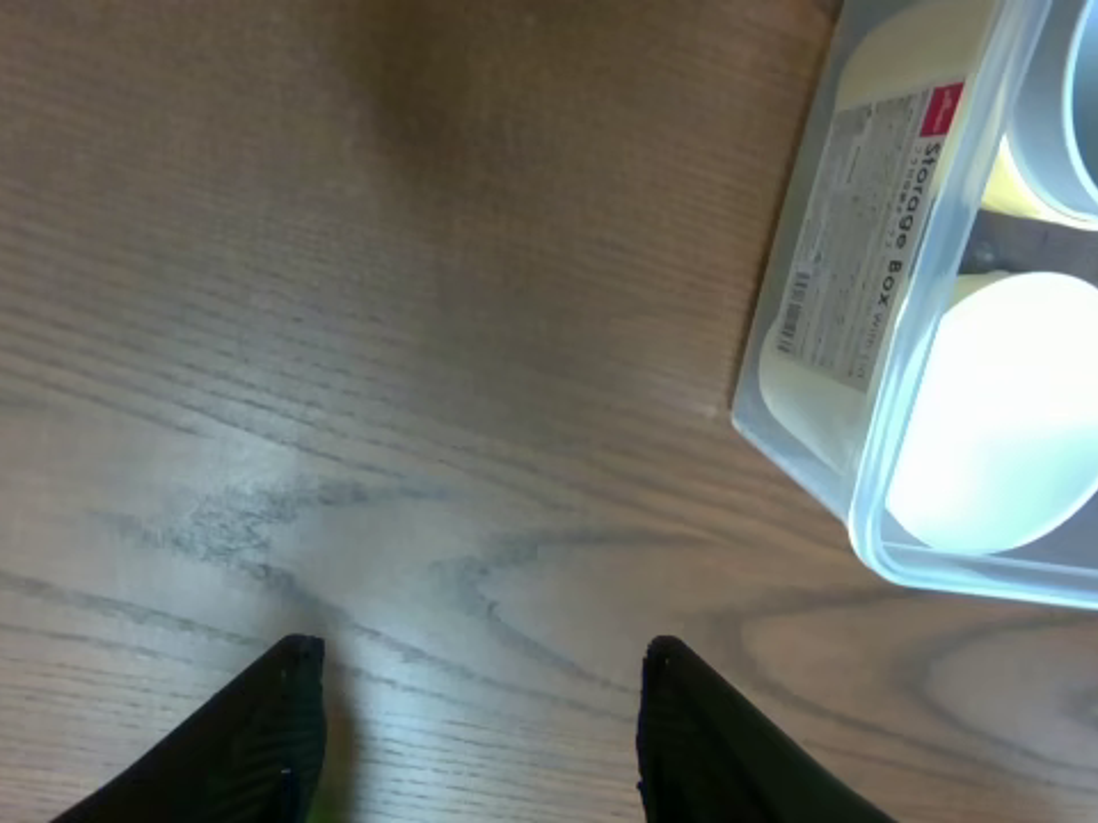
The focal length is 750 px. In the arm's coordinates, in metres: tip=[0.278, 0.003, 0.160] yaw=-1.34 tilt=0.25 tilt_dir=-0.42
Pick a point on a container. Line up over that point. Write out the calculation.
Container: at (909, 213)
Going straight down, the gripper lands at: (391, 390)
Offset right in the picture ≈ 0.126 m
Offset up in the picture ≈ 0.061 m
Picture right, in the arm's axes = (cos(yaw), sin(yaw)) = (cos(-1.34), sin(-1.34)) = (0.229, -0.973)
Picture up, in the arm's axes = (-sin(yaw), cos(yaw)) = (0.973, 0.229)
Move = offset right · picture right + offset up · picture up = 0.126 · (0.229, -0.973) + 0.061 · (0.973, 0.229) = (0.088, -0.109) m
Target = tip + move = (0.278, 0.003) + (0.088, -0.109) = (0.366, -0.106) m
Length of the move = √(0.088² + (-0.109)²) = 0.140 m
Lined up before moving (within 0.02 m)? 0.140 ≥ 0.02, so no
